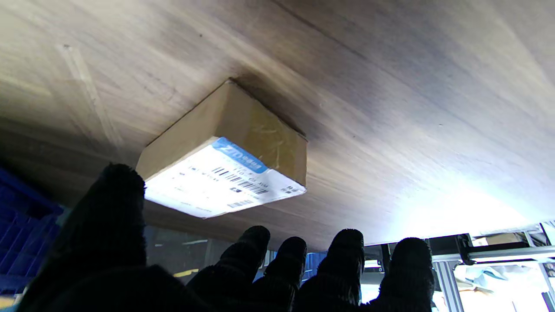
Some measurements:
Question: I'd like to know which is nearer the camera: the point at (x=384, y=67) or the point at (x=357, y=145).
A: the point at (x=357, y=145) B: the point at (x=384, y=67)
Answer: B

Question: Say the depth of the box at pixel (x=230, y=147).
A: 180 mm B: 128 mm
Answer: B

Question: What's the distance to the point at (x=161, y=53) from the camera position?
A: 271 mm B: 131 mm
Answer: B

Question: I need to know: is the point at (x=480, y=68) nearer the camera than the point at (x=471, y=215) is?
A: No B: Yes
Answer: B

